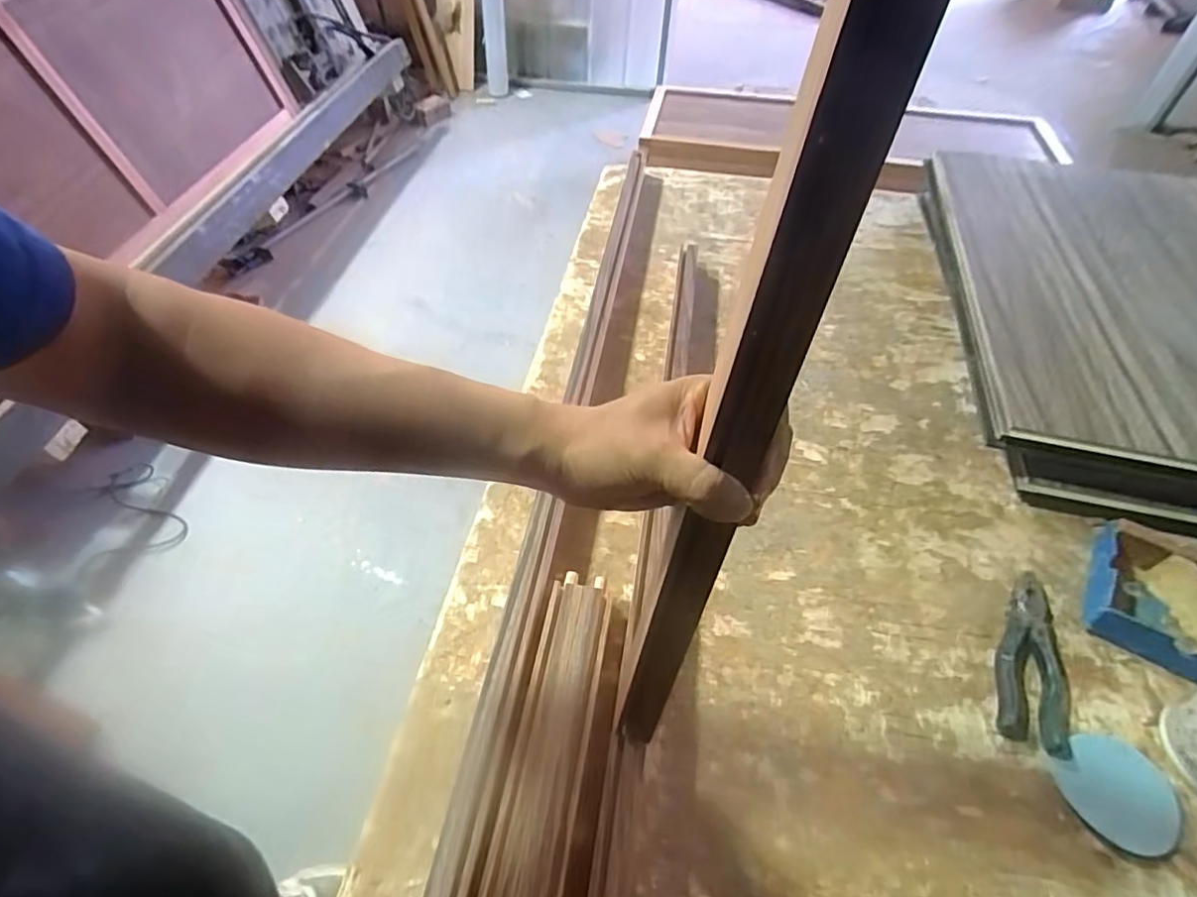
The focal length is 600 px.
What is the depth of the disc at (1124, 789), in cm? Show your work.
Edges: (1068, 743), (1179, 846)
True span across the line of sight ≈ 13.3 cm
Apparent span = √((1179 − 1068)² + (846 − 743)²) = 151 px
Distance = focal length × true span / apparent span = 600 × 13.3 / 151 = 52.8 cm
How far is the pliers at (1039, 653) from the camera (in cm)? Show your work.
Edges: (1033, 575), (1041, 748)
True span across the line of sight ≈ 17.4 cm
Apparent span = √((1041 − 1033)² + (748 − 575)²) = 173 px
Distance = focal length × true span / apparent span = 600 × 17.4 / 173 = 60.3 cm
